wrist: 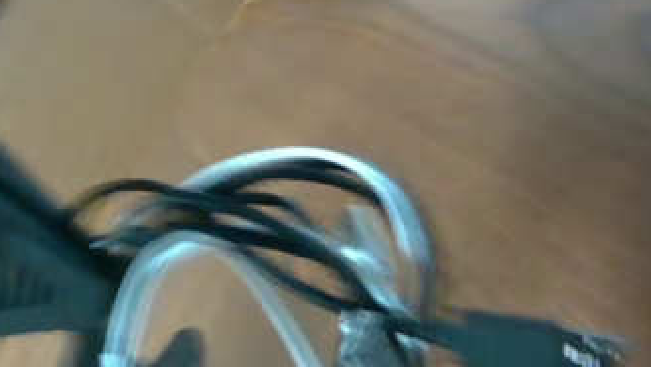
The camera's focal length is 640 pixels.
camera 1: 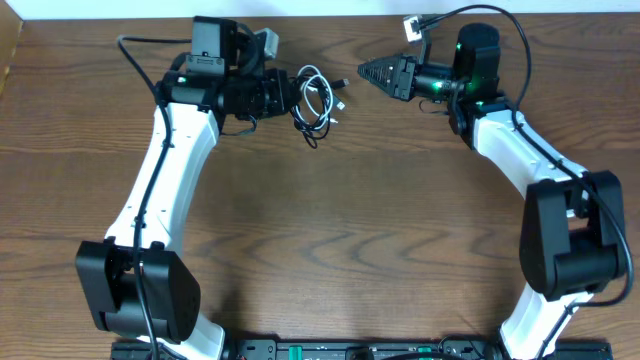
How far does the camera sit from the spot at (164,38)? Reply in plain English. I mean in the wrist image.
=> Close to 85cm.
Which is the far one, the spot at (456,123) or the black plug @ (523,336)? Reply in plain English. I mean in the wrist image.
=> Farther: the spot at (456,123)
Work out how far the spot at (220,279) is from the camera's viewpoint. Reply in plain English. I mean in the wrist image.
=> It's roughly 57cm from the lens.
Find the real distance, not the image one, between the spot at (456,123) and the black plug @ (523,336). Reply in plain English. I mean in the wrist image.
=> It's about 30cm.
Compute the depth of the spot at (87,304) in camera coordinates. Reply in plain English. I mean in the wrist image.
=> 19cm or so.
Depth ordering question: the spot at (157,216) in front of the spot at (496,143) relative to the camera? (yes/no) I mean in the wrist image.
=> yes
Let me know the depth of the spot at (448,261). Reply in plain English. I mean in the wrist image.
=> 39cm, roughly.
